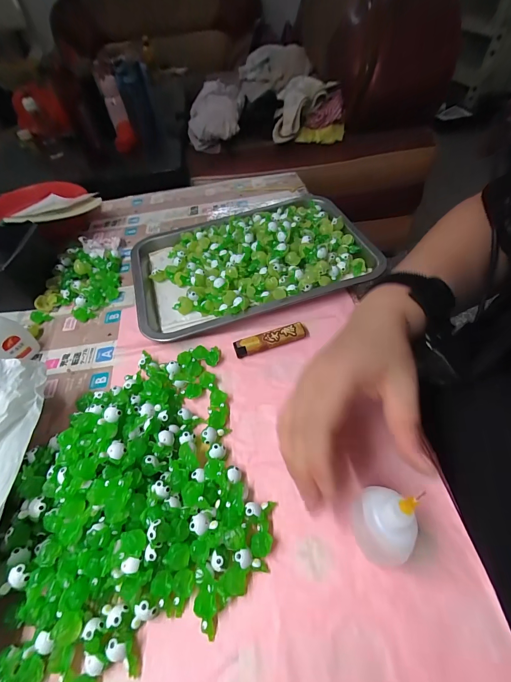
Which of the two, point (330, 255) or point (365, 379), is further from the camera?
point (330, 255)

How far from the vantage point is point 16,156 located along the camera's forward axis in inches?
49.23

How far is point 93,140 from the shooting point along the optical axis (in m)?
0.950

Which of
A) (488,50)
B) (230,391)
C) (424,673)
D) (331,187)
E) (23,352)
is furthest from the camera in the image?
(488,50)

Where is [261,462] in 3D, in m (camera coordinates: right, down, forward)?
(0.005, 0.106, 0.271)

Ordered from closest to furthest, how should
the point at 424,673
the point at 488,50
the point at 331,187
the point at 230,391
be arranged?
the point at 424,673 → the point at 230,391 → the point at 331,187 → the point at 488,50

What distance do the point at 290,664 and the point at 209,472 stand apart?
0.416 ft

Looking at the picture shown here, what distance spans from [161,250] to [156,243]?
0.43 inches

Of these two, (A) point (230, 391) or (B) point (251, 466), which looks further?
(A) point (230, 391)

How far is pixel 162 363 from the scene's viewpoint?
0.342 metres

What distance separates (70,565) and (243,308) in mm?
266

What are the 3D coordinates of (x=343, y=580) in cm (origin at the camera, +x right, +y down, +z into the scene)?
(6.2, 16.7, 21.7)

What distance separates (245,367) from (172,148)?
1.008 metres

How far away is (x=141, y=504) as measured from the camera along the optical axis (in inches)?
9.19

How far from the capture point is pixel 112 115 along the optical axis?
1.011 meters

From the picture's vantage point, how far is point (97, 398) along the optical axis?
0.312m

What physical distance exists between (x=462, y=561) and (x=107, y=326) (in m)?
0.412

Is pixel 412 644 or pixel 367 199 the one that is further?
pixel 367 199

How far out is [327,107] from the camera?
87.9 centimetres

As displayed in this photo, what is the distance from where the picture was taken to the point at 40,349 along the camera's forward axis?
372mm

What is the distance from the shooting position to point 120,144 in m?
1.065

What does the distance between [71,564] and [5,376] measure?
0.162 meters

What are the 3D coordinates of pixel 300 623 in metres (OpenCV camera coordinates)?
(0.030, 0.186, 0.204)
